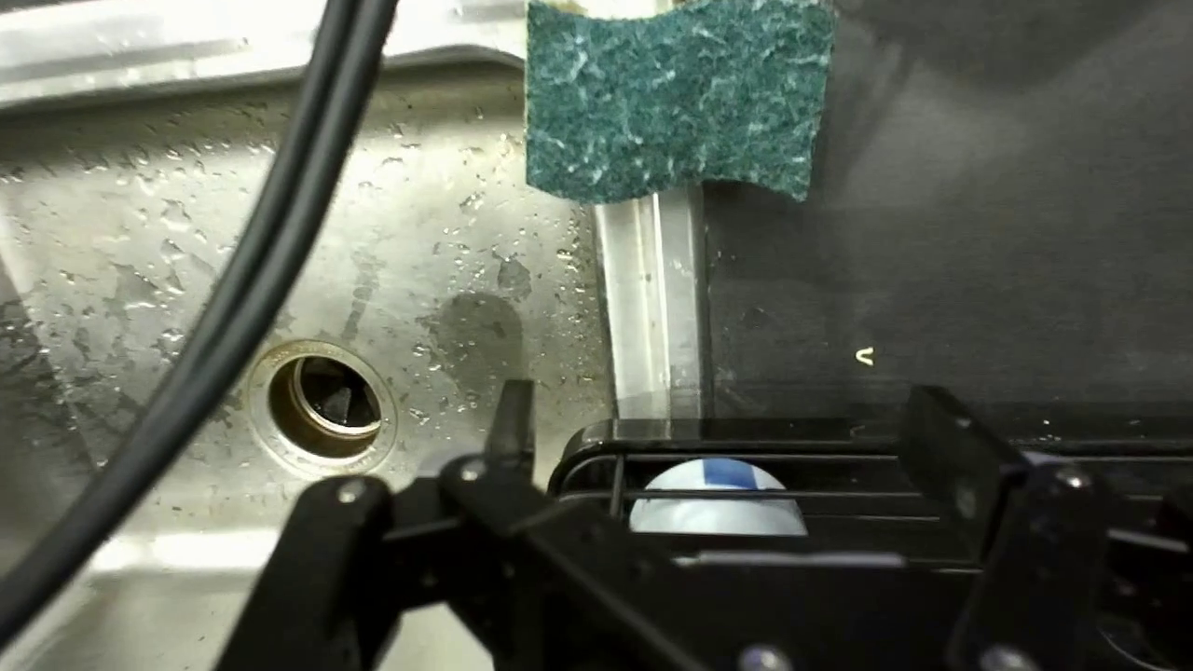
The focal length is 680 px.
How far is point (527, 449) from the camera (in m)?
0.129
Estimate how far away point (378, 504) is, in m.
0.104
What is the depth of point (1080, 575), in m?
0.086
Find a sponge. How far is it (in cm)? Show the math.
Position in the image: (675, 98)
Edges: (526, 102), (824, 102)
Size in pixels = 824 - 526 = 298 px
Real size ≈ 10.6 cm
Distance from the camera = focal length × real size / size in pixels = 680 × 10.6 / 298 = 24.2 cm
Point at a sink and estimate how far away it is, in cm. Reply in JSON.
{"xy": [446, 252], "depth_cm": 45.3}
